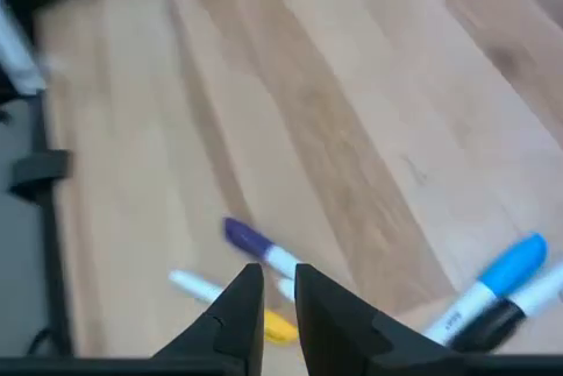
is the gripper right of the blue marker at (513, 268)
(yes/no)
No
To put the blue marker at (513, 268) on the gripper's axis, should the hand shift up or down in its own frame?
down
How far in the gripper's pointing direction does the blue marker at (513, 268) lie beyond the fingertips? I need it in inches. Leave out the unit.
2.7
